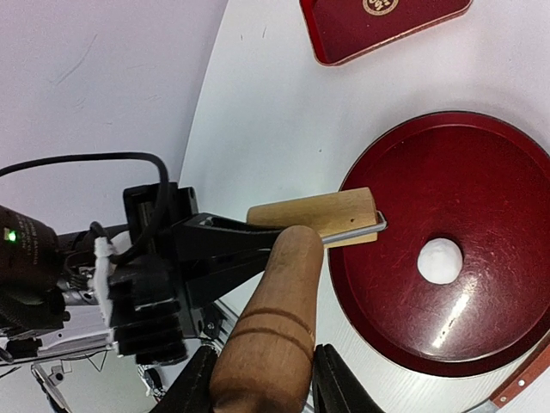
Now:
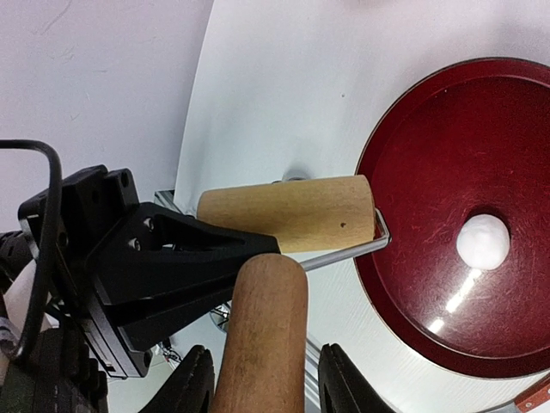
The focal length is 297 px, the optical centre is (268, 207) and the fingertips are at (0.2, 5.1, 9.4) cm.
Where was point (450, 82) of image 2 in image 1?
[411, 133]
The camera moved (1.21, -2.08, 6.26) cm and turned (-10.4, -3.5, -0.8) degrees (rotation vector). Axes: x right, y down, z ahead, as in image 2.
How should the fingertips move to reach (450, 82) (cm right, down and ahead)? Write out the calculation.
In image 1: (411, 133)
Lens distortion: too large to triangulate
Depth ≈ 22.3 cm
Right of the camera ≈ 16.9 cm
Down from the camera ≈ -11.6 cm
From the fingertips = (right, down, depth) - fingertips = (16.9, -11.6, 22.3) - (0.2, 5.1, 9.4) = (16.7, -16.7, 12.9) cm
If I closed now, would that point be between the fingertips? no
